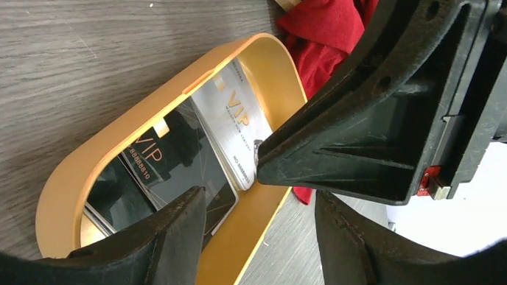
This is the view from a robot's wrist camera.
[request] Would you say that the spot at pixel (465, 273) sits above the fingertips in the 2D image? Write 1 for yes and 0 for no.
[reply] 0
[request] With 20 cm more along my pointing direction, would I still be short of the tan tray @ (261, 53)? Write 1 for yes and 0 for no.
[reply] 0
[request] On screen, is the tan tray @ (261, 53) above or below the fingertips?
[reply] above
